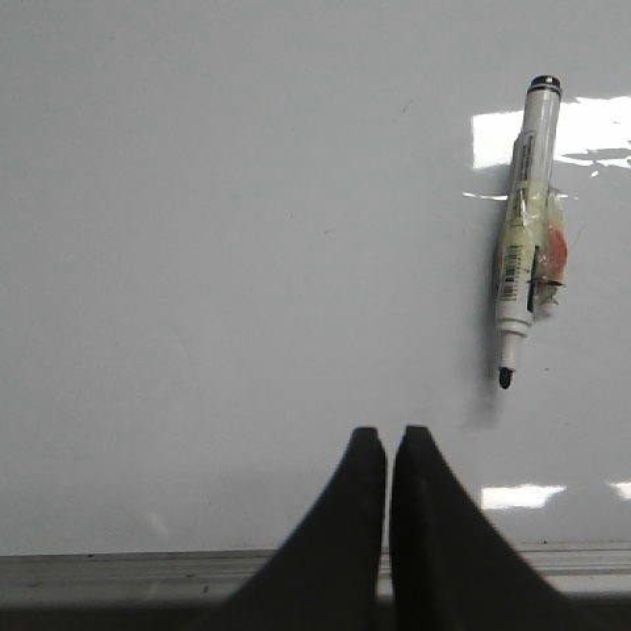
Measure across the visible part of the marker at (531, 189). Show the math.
Real size ≈ 13.2 cm
Opposite edges: (500, 385), (549, 77)
Size in the image = √((549 − 500)² + (385 − 77)²) = 312 px
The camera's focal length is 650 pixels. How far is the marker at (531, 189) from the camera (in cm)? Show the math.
Distance = focal length × real size ÷ size in the image = 650 × 13.2 ÷ 312 = 27.5 cm
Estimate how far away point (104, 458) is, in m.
0.26
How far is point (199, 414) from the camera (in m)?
0.27
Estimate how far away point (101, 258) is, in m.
0.29
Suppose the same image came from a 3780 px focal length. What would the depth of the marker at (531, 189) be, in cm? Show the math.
Distance = focal length × real size ÷ size in the image = 3780 × 13.2 ÷ 312 = 159.9 cm
